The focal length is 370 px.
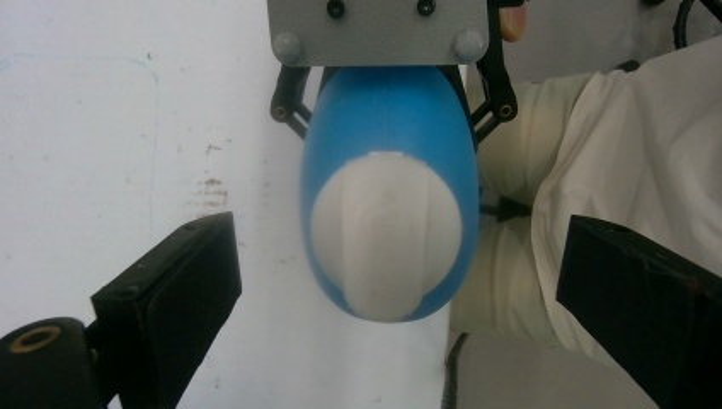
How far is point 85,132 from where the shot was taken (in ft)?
1.223

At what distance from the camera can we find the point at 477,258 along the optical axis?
0.510 metres

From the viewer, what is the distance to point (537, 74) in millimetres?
1151

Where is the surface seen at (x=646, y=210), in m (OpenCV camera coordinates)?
(0.278, 0.005, 0.358)

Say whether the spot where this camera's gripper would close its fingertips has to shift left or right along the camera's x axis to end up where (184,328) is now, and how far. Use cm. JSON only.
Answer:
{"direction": "left", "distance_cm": 4.6}

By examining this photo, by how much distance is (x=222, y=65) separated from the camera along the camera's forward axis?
1.199 feet

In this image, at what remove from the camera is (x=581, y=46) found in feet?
3.767

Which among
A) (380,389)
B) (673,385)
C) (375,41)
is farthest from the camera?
(380,389)

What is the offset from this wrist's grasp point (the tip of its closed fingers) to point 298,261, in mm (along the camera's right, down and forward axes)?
(-71, 48, 251)

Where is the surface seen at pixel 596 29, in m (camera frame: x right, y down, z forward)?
(0.737, -0.548, 1.147)

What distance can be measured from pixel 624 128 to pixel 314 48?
419mm

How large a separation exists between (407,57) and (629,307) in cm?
9.0

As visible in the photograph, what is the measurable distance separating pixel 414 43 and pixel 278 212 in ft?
0.899

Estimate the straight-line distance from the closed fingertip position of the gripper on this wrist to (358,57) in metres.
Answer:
0.056

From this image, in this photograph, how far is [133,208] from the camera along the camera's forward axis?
371 millimetres

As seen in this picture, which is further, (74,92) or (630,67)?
(630,67)

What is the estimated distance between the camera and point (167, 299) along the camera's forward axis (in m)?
0.069

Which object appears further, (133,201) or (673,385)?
(133,201)

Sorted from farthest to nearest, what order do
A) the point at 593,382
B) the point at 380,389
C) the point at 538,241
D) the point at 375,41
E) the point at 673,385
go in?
the point at 593,382
the point at 538,241
the point at 380,389
the point at 375,41
the point at 673,385

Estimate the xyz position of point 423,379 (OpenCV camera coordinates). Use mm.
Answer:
(61, 171, 362)

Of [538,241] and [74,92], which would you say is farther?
[538,241]

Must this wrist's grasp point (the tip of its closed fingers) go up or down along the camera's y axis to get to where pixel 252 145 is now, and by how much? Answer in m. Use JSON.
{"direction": "up", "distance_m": 0.066}

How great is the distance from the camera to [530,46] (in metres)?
1.149

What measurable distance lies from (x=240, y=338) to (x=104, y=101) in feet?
0.905

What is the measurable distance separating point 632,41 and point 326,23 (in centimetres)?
141.7

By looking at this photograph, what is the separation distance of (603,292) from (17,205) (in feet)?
1.649

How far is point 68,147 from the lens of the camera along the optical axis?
374 millimetres
